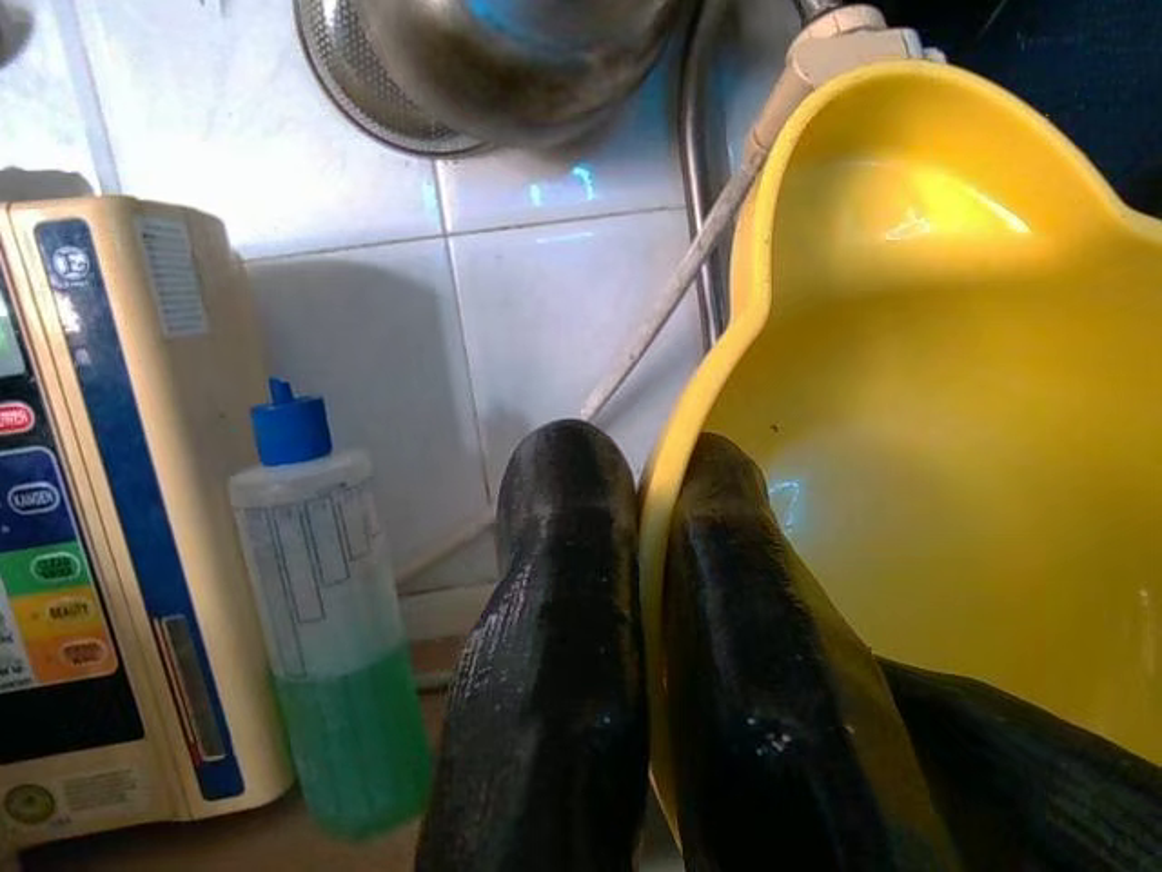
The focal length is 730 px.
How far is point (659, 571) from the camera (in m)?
0.079
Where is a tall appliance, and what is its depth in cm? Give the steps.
Location: (89, 527)
Edge pixels: (147, 200), (147, 822)
Size in pixels = 822 - 200 = 622 px
Real size ~ 26.5 cm
Distance = focal length * real size / size in pixels = 730 * 26.5 / 622 = 31.1 cm
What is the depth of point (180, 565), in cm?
30.2
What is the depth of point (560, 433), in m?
0.095
